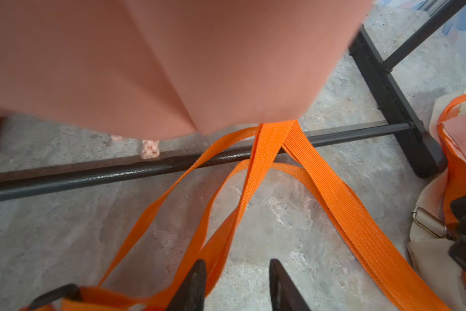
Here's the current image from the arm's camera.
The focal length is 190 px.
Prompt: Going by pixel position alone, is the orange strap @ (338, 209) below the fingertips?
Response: no

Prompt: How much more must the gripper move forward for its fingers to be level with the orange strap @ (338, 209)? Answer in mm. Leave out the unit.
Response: 85

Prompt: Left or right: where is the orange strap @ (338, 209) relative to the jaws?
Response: right

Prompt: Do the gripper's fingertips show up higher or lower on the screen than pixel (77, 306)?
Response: higher

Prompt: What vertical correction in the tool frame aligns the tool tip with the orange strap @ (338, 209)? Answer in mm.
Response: down 40

